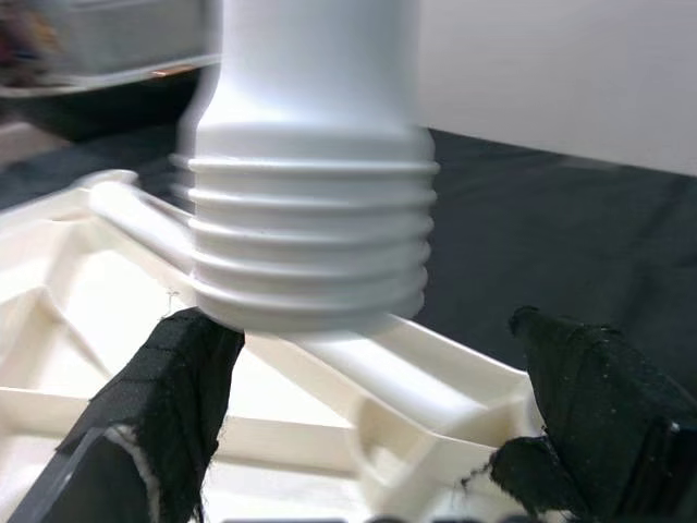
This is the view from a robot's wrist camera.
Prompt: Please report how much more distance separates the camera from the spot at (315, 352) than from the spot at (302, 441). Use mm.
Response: Around 33 mm

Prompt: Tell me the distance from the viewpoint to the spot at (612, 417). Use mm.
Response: Around 69 mm

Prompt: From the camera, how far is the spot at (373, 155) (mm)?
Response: Around 70 mm

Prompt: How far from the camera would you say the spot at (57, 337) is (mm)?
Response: Around 283 mm

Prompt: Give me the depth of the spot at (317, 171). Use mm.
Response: Around 67 mm

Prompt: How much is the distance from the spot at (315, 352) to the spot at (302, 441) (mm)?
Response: Around 46 mm

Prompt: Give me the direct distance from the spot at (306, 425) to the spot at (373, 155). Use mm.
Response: Around 150 mm

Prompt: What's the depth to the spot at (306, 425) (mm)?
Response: Around 190 mm

